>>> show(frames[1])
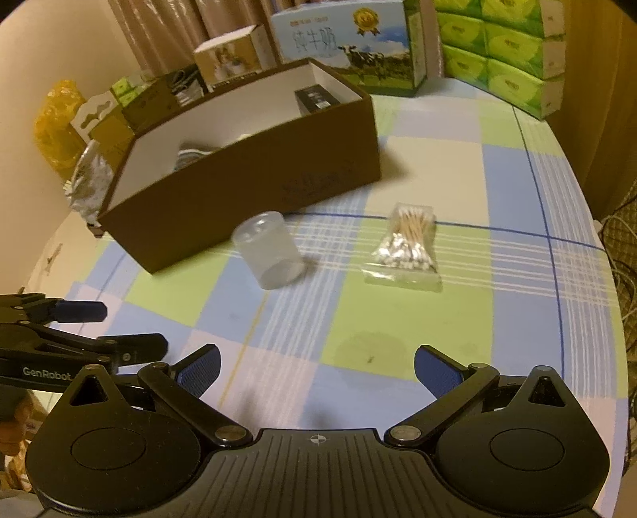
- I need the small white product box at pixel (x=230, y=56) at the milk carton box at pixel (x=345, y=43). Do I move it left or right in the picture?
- right
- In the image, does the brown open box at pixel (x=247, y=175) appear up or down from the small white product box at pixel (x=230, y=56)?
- down
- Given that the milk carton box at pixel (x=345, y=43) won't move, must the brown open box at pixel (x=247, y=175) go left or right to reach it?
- right
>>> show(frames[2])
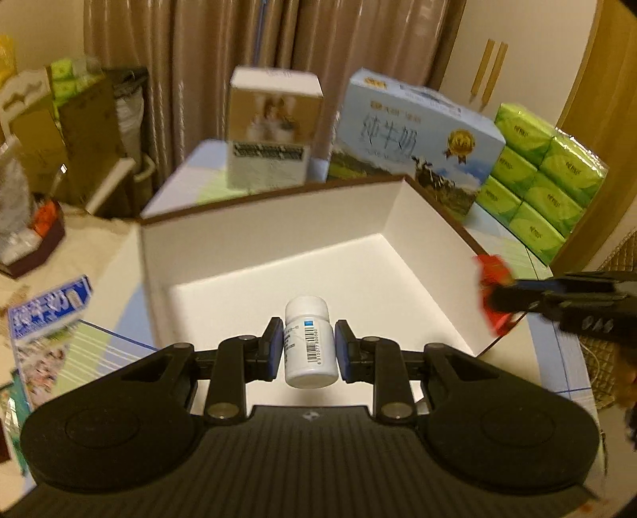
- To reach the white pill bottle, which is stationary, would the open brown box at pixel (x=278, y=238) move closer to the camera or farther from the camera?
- closer
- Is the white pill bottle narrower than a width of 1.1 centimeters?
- nope
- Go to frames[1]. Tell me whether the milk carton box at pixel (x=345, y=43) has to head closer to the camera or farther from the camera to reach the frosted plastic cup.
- closer
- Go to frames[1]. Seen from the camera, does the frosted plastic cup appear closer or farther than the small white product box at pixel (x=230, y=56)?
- closer
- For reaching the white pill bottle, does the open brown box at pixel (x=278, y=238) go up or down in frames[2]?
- down
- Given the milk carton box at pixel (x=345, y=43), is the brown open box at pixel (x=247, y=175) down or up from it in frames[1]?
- down
